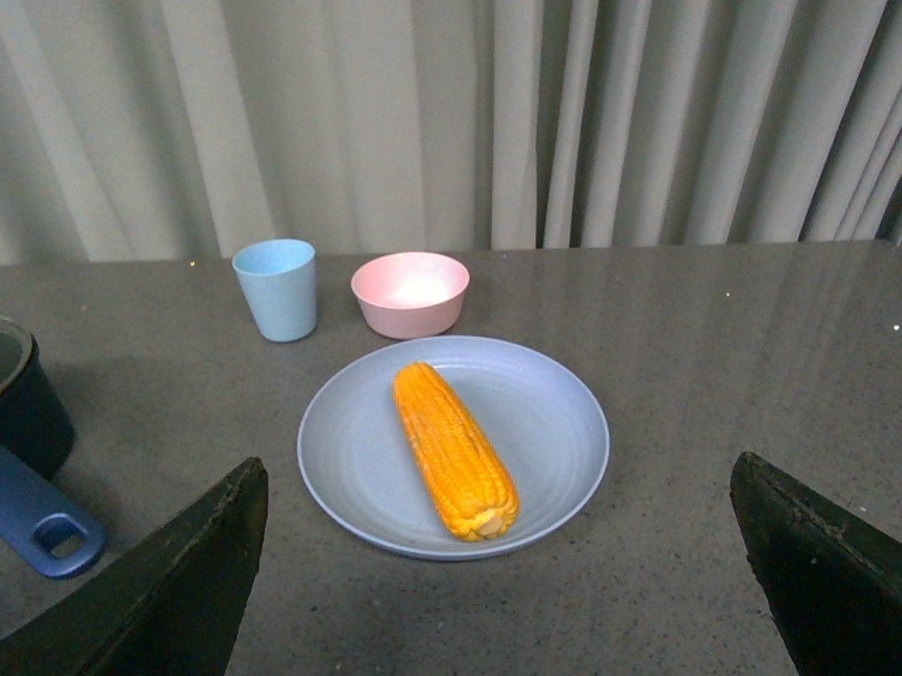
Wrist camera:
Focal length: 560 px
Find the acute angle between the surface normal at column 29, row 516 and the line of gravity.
7°
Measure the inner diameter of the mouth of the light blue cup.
7.0 centimeters
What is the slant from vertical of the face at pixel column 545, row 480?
84°
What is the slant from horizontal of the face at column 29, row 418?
84°
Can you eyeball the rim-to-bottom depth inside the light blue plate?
2.3 centimeters
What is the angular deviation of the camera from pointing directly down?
57°
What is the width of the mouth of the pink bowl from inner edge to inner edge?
10.6 centimeters
